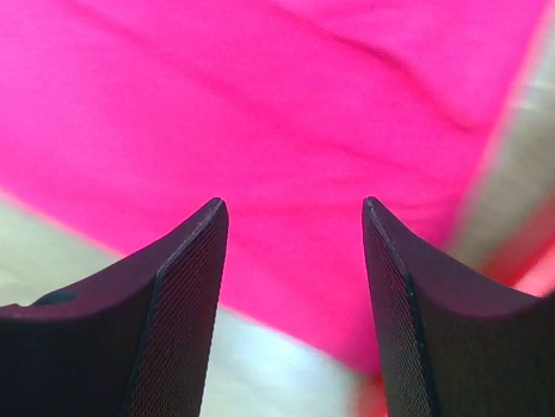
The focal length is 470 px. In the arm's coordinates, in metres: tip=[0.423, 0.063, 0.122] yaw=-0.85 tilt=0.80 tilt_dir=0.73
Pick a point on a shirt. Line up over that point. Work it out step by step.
Shirt: pixel (224, 37)
Spot straight below the gripper: (302, 169)
Gap right in the picture ≈ -0.040 m
Gap up in the picture ≈ 0.071 m
Picture right, in the arm's axes = (cos(yaw), sin(yaw)) = (cos(-0.85), sin(-0.85)) = (0.660, -0.751)
Picture up, in the arm's axes = (-sin(yaw), cos(yaw)) = (0.751, 0.660)
Move = gap right · picture right + gap up · picture up = -0.040 · (0.660, -0.751) + 0.071 · (0.751, 0.660) = (0.027, 0.077) m
Goal = tip + move = (0.423, 0.063) + (0.027, 0.077) = (0.450, 0.140) m
Length of the move = √(0.027² + 0.077²) = 0.082 m
Already lined up (within 0.02 m)? 0.082 ≥ 0.02, so no
